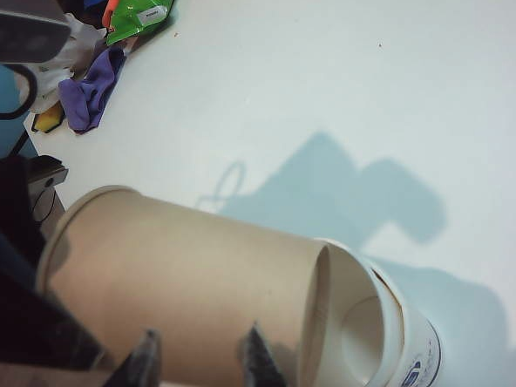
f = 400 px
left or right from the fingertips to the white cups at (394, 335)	right
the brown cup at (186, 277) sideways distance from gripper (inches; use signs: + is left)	0.4
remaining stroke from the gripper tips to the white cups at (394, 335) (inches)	1.7
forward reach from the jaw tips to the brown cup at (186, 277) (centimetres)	3.2
